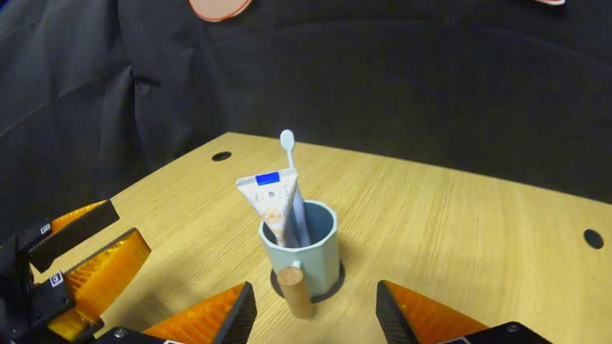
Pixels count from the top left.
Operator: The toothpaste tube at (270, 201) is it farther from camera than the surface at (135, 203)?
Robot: No
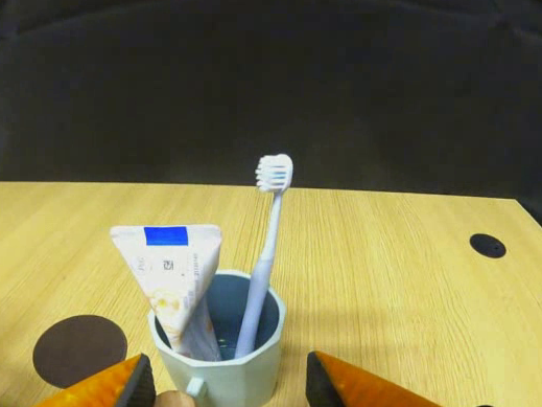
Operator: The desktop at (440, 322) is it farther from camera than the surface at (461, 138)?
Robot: No
